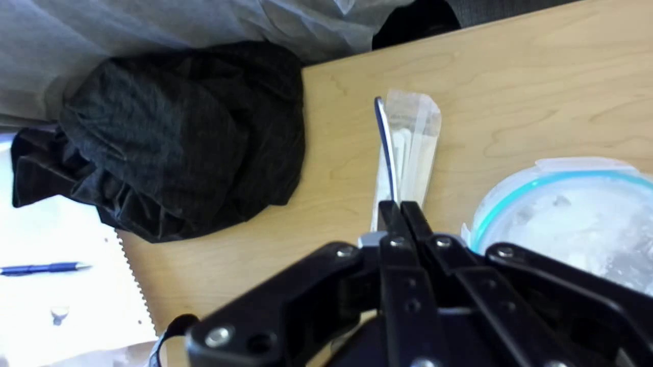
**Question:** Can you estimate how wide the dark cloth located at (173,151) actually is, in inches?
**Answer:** 7.4 in.

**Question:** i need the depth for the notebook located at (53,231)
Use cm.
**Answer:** 47.7 cm.

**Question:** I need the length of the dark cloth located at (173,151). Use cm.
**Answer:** 28.5 cm.

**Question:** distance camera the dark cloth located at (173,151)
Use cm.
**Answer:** 32.2 cm.

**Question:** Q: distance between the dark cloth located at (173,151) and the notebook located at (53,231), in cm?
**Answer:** 28.2 cm.

